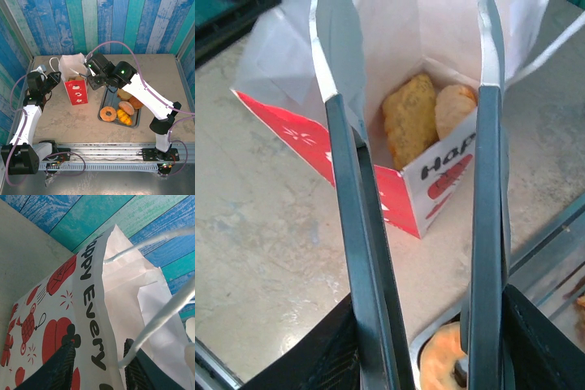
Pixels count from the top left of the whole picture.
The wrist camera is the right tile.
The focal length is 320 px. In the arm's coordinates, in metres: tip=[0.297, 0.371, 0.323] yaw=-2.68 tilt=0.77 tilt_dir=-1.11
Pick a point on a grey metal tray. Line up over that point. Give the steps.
Grey metal tray: pixel (557, 253)
Going straight down, the gripper lands at: (436, 289)
Gap right in the image ≈ 0.155 m
Gap up in the image ≈ 0.044 m
Image right, in the arm's axes = (cos(yaw), sin(yaw)) = (cos(-2.68), sin(-2.68)) = (-0.895, -0.445)
Image up, in the arm's axes = (-sin(yaw), cos(yaw)) = (0.445, -0.895)
Move = gap right × image right + gap up × image up = 0.155 × (-0.895, -0.445) + 0.044 × (0.445, -0.895) = (-0.119, -0.108) m
Target = tip + move = (0.297, 0.371) + (-0.119, -0.108) = (0.178, 0.263) m
Length of the move = √((-0.119)² + (-0.108)²) = 0.161 m
Already lined up (within 0.02 m)? 0.161 ≥ 0.02, so no
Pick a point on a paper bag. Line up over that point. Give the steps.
Paper bag: pixel (441, 175)
Going straight down, the gripper lands at: (436, 289)
Gap right in the image ≈ 0.005 m
Gap up in the image ≈ 0.075 m
Image right, in the arm's axes = (cos(yaw), sin(yaw)) = (cos(-2.68), sin(-2.68)) = (-0.895, -0.445)
Image up, in the arm's axes = (-sin(yaw), cos(yaw)) = (0.445, -0.895)
Move = gap right × image right + gap up × image up = 0.005 × (-0.895, -0.445) + 0.075 × (0.445, -0.895) = (0.029, -0.069) m
Target = tip + move = (0.297, 0.371) + (0.029, -0.069) = (0.326, 0.302) m
Length of the move = √(0.029² + (-0.069)²) = 0.075 m
Already lined up (within 0.02 m)? 0.075 ≥ 0.02, so no
